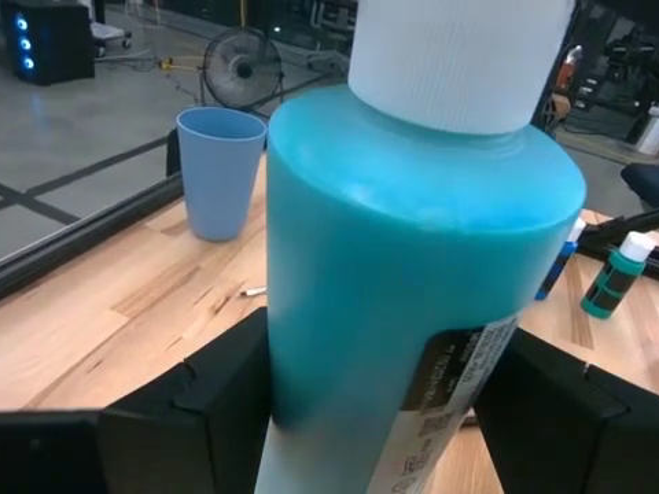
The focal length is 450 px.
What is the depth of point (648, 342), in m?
0.479
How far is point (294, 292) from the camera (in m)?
0.068
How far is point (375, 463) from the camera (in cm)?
8.2
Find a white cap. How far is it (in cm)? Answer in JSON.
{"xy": [636, 247], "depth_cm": 45.5}
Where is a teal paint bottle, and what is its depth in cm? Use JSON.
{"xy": [621, 272], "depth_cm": 46.8}
